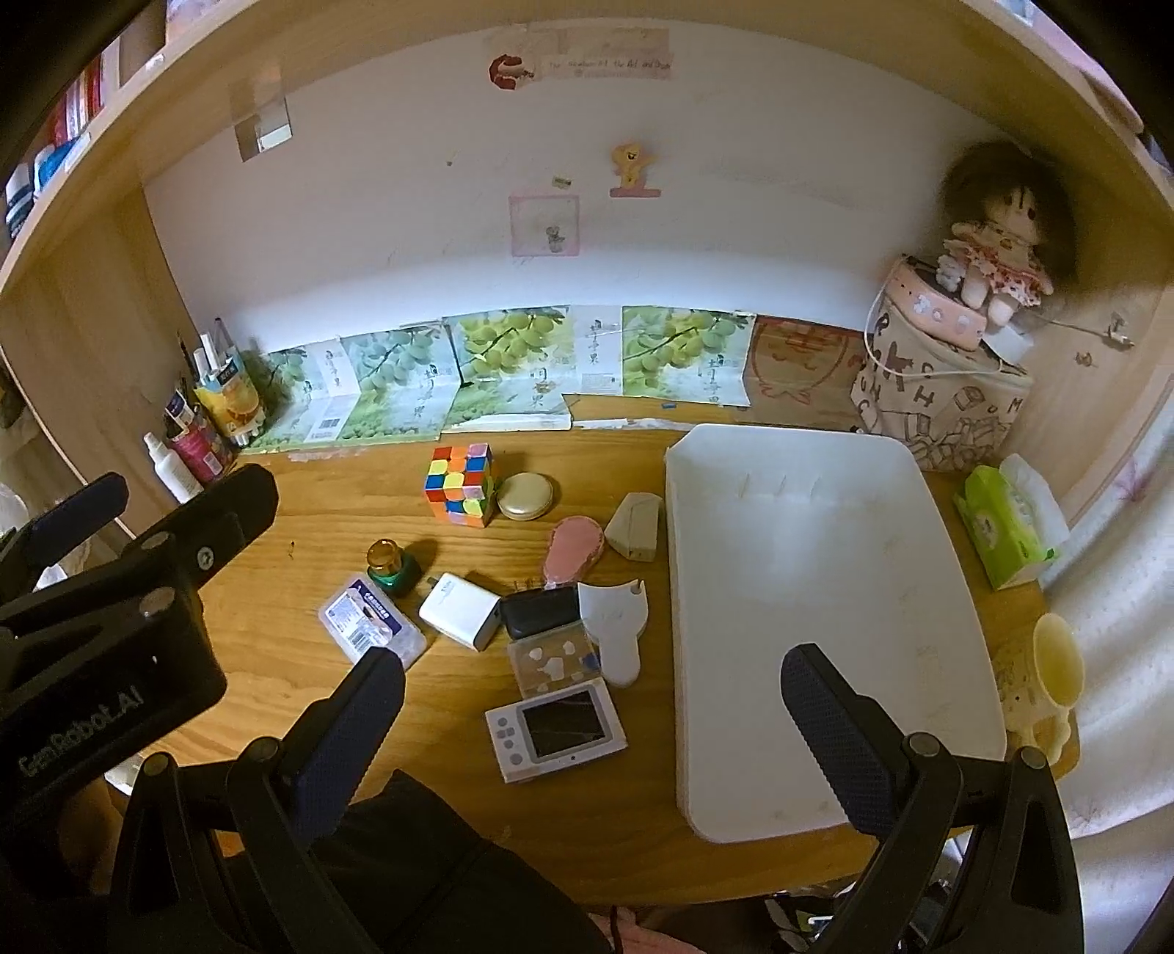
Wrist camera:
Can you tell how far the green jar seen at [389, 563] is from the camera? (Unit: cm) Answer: The camera is 35.5 centimeters from the green jar seen at [389, 563].
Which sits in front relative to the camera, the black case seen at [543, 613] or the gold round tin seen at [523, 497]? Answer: The black case is the nearer one.
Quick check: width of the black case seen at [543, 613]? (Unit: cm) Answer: Looks like 3.5 centimeters.
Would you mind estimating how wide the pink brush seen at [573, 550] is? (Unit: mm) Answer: Best guess: 43 millimeters.
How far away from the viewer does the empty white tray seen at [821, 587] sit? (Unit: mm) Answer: 357 millimeters or so.
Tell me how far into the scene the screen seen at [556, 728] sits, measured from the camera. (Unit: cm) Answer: I'd estimate 28.7 centimeters.
